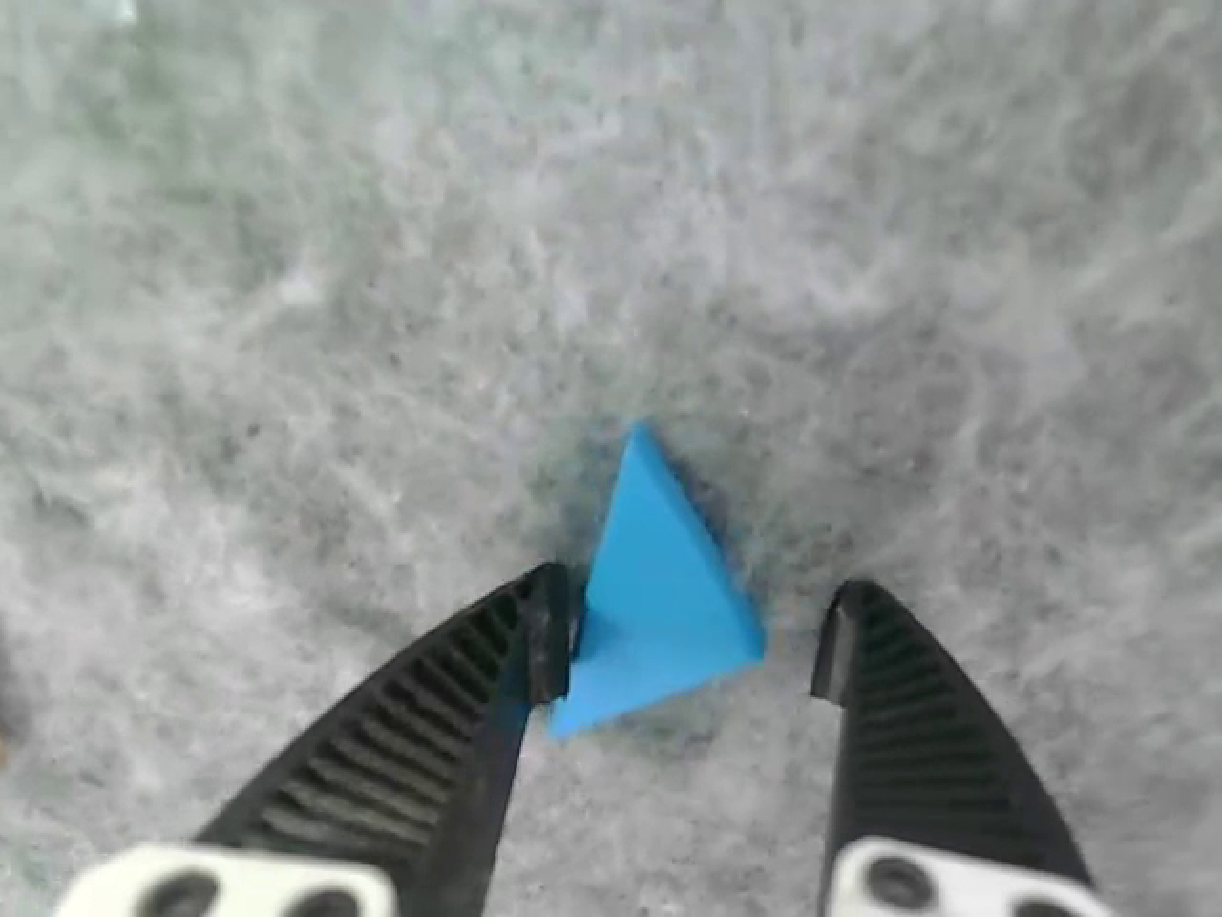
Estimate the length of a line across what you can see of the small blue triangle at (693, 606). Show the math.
Real span ≈ 2.5 cm
Edges: (589, 577), (762, 625)
Span in pixels = √((762 - 589)² + (625 - 577)²) = 180 px
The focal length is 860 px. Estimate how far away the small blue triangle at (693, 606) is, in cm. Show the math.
Depth = focal length · real span / span in pixels = 860 · 2.5 / 180 = 11.9 cm
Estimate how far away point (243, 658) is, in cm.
12.5
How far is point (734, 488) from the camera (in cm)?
11.2
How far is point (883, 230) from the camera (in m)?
0.098
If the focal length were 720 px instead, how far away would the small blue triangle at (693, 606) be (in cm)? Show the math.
Depth = focal length · real span / span in pixels = 720 · 2.5 / 180 = 10.0 cm
